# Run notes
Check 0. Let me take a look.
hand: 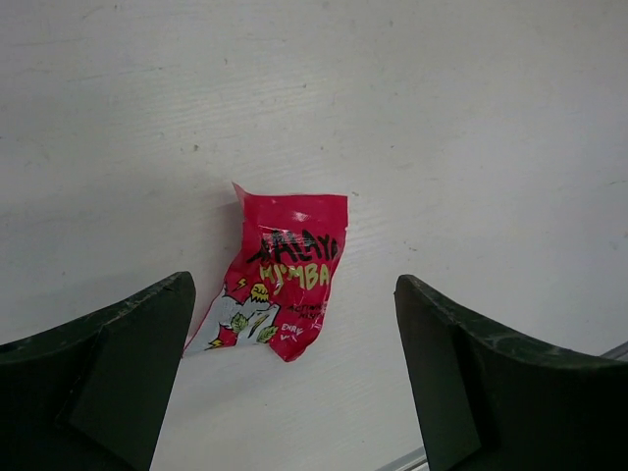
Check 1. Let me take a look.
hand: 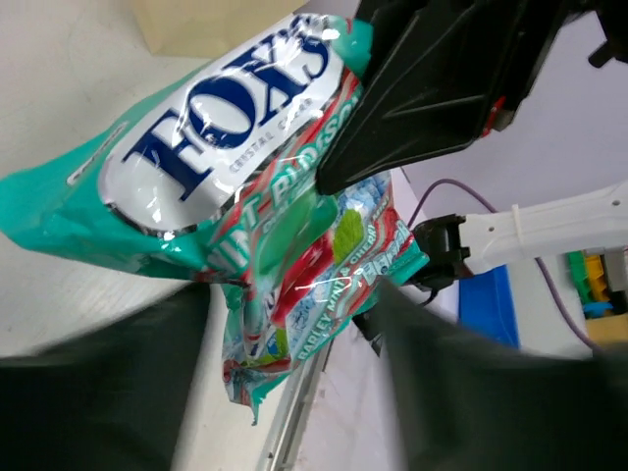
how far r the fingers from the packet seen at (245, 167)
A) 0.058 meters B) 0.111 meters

A)

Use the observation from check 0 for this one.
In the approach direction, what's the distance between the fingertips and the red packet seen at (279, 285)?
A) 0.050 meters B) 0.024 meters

B)

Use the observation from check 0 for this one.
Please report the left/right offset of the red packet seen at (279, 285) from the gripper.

0.008 meters to the left

